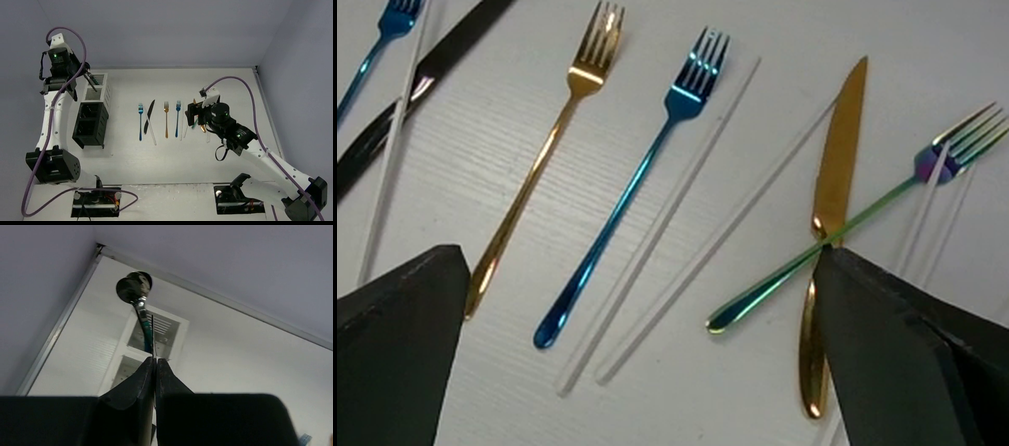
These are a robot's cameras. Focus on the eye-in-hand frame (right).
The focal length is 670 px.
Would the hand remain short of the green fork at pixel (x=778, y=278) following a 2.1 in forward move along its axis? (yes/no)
yes

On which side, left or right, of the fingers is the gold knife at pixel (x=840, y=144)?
right

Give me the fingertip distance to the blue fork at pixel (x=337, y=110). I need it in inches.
13.2 in

